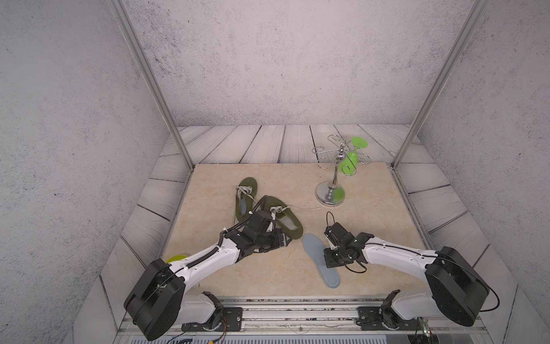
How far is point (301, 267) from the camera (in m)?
0.869
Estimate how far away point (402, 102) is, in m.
0.990
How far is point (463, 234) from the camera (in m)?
0.822
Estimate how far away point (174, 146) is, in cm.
112.0
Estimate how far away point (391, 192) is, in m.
1.111
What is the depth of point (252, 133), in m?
1.119
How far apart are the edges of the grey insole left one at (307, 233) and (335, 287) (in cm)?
23.9
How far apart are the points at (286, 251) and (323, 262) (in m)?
0.159
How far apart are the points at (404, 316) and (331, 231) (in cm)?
30.2
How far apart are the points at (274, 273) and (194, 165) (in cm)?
77.2
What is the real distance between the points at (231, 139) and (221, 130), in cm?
7.0
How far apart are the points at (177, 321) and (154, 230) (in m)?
0.531
